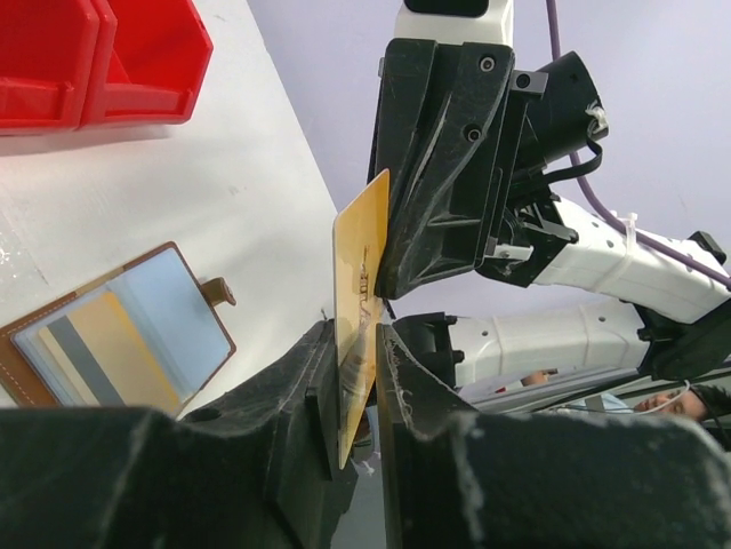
Which is farther from the spot the photo was taken from, the thin gold plastic card at pixel 362,245 or pixel 629,191?
1: pixel 629,191 2: the thin gold plastic card at pixel 362,245
1
How do pixel 618,184 and pixel 449,382 compare, which is closer to the camera?
1: pixel 449,382 2: pixel 618,184
1
Compare the depth of pixel 467,502 and pixel 327,209. Which is farther?
1: pixel 467,502 2: pixel 327,209
2
Compute the norm of the vector from the thin gold plastic card at pixel 362,245 to pixel 111,263.
1: 8.9 inches 2: 5.0 inches
1
Range to pixel 111,263?
1: 45.6 inches 2: 22.8 inches 3: 11.4 inches
3
What distance separates pixel 449,109 from the camera?
1: 11.8 inches 2: 7.1 inches
2
Any idea how far pixel 327,209 is from pixel 449,382?
1: 4.2 inches 2: 9.5 inches 3: 14.2 inches 4: 6.3 inches
3
What's the straight distance from pixel 629,191 over to pixel 618,184?
1: 3.9 inches 2: 1.8 inches 3: 0.8 inches
3
